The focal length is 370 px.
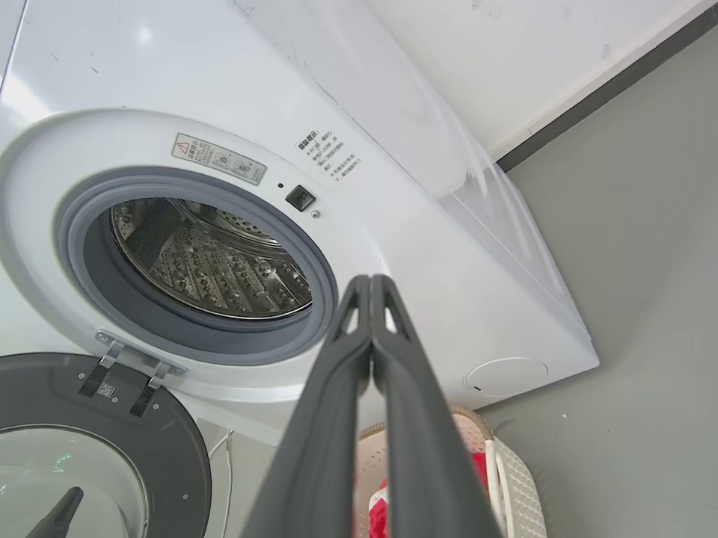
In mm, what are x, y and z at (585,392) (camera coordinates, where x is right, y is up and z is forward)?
(326, -178, 523)

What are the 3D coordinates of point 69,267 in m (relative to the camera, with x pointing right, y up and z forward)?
(-0.363, 0.002, 0.459)

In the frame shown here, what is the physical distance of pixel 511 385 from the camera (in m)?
0.543

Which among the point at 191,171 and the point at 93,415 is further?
the point at 93,415

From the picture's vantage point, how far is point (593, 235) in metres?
0.655

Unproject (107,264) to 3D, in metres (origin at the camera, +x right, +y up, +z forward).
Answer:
(-0.347, 0.006, 0.506)

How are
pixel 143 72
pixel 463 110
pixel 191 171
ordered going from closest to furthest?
1. pixel 143 72
2. pixel 191 171
3. pixel 463 110

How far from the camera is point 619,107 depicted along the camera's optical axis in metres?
0.769

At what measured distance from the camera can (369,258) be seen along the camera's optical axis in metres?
0.408

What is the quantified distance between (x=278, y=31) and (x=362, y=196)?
0.465 ft

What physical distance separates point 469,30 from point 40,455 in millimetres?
1029

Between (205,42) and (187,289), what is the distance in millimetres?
484

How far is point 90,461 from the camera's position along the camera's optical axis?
0.517 m

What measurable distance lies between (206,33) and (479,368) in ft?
1.604

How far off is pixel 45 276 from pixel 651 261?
2.824 ft

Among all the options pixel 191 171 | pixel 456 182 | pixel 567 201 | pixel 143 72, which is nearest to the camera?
pixel 143 72

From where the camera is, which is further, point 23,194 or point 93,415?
point 93,415

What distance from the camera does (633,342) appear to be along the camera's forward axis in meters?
0.510

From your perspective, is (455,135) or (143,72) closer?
(143,72)

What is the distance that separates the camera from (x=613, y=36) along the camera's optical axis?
2.361 ft

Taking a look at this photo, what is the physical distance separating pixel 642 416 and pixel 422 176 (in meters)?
0.425

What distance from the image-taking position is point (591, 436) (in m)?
0.487

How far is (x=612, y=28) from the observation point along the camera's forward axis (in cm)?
70.9
